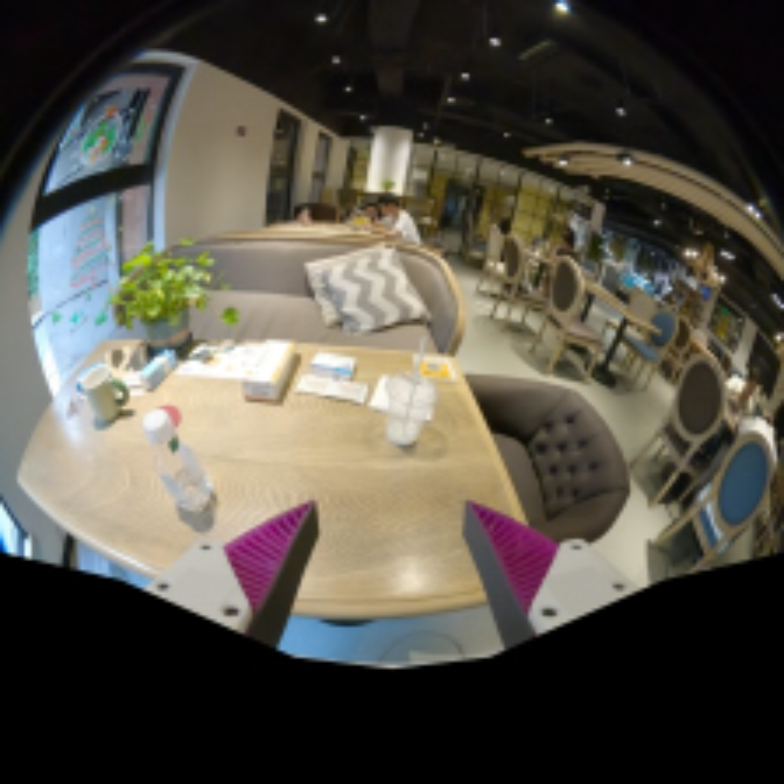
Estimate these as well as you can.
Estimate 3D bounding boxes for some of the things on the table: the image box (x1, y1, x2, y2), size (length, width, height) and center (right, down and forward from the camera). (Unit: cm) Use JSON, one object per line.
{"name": "clear plastic bottle", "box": [144, 410, 214, 511], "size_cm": [6.4, 4.4, 16.2], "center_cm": [-27.7, 10.6, 31.9]}

